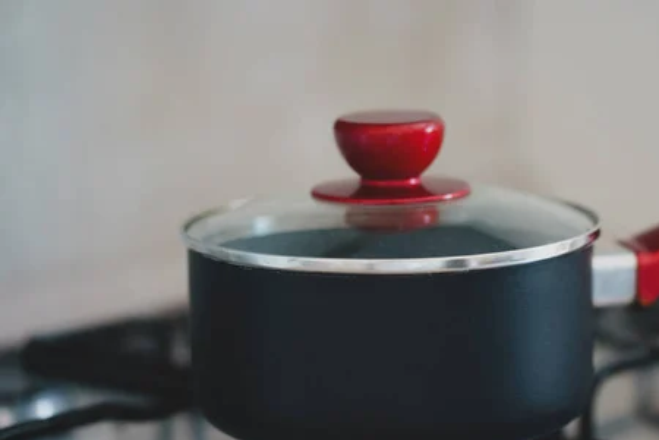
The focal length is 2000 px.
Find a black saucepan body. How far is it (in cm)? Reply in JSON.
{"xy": [391, 355], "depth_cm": 78.8}
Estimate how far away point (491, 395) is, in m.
0.803
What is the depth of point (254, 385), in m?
0.810
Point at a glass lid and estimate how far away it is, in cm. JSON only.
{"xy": [391, 214], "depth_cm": 83.6}
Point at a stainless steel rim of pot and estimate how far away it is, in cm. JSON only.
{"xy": [390, 263], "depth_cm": 78.2}
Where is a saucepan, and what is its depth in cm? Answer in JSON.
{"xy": [423, 299], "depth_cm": 78.6}
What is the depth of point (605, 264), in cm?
89.7
